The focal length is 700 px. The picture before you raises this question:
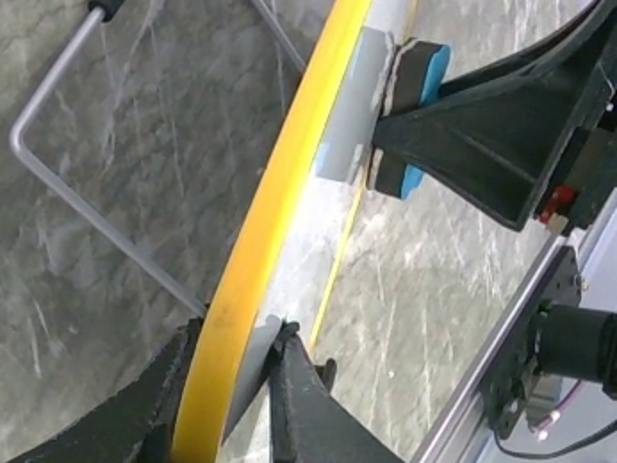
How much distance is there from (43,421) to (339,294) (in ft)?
0.640

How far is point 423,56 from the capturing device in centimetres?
30.6

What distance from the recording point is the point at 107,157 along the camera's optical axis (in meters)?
0.284

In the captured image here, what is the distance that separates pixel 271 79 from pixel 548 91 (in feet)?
0.457

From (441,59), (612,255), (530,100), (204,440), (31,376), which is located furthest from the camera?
(612,255)

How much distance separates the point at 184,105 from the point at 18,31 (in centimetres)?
8.2

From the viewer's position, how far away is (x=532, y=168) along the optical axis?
29.2 centimetres

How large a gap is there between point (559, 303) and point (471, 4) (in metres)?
0.293

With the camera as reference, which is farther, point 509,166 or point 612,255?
point 612,255

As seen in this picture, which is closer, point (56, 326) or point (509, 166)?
point (56, 326)

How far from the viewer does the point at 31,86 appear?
25.6 cm

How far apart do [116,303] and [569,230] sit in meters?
0.190

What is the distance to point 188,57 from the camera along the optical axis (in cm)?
31.3

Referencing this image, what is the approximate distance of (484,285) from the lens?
0.564m

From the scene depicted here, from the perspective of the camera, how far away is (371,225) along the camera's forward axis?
434mm

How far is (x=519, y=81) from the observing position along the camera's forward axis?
280mm

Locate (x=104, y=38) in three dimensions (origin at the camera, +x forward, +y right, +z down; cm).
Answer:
(27.9, -8.2, -7.8)

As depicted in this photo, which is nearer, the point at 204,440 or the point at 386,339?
the point at 204,440

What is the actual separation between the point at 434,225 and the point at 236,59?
21.3cm

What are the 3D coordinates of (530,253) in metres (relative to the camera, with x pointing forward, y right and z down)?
(0.630, 0.196, 0.020)

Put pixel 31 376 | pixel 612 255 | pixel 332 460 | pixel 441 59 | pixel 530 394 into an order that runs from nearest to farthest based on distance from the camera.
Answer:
pixel 332 460 < pixel 31 376 < pixel 441 59 < pixel 530 394 < pixel 612 255

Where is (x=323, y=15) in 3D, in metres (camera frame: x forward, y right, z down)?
(0.386, 0.008, -0.118)

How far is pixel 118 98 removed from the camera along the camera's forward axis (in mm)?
286
